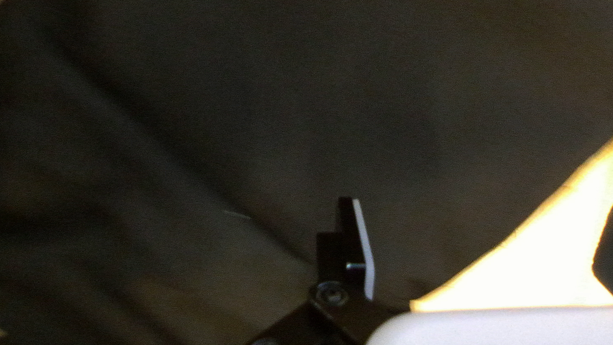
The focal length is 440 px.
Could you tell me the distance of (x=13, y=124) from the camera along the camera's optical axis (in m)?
0.270

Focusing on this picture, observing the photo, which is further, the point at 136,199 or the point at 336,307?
the point at 136,199

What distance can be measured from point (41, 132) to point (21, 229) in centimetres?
6.7

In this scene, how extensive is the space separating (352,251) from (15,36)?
0.264 meters

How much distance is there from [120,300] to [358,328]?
246 millimetres

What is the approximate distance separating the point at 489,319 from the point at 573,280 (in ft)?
1.031

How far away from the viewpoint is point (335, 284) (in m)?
0.106

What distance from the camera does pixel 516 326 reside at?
75 millimetres

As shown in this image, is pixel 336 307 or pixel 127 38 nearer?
pixel 336 307

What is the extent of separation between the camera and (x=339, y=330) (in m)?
0.093

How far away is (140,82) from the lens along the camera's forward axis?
26.7 centimetres

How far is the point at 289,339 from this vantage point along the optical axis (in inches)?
3.80

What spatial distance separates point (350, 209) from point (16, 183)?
244mm

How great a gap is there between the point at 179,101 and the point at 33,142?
0.319 ft

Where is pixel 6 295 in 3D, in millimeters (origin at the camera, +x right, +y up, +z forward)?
(-202, -83, 283)

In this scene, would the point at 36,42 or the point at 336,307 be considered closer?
the point at 336,307

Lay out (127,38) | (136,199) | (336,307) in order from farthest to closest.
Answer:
(136,199)
(127,38)
(336,307)

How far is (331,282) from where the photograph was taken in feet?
0.351

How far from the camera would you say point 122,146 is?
0.906ft

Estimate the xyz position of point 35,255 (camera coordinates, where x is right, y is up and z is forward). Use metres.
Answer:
(-0.180, -0.055, 0.279)

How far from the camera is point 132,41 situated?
0.855 feet

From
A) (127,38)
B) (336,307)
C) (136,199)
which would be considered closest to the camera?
(336,307)

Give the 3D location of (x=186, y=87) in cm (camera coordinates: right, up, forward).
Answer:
(-7.5, 5.3, 26.9)
